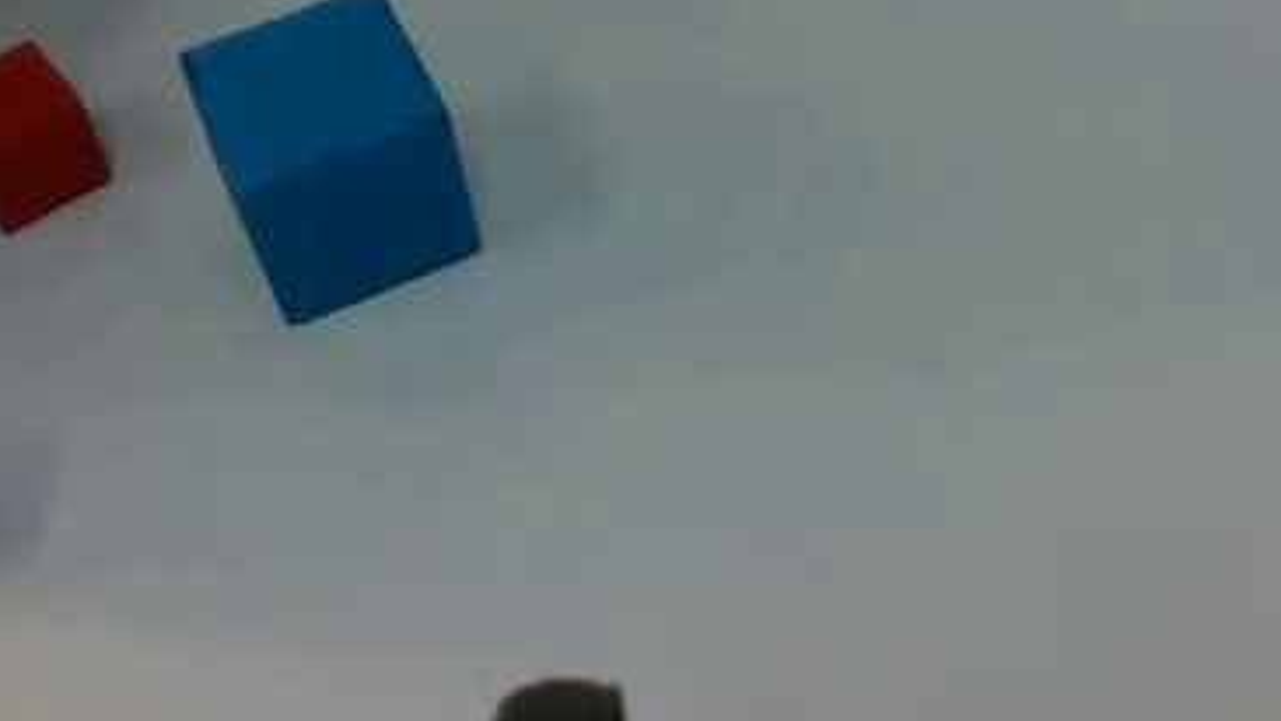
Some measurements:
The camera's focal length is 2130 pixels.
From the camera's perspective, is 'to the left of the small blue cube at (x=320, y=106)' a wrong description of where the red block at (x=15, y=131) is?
no
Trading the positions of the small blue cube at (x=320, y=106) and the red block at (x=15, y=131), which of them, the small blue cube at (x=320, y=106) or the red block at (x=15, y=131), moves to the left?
the small blue cube
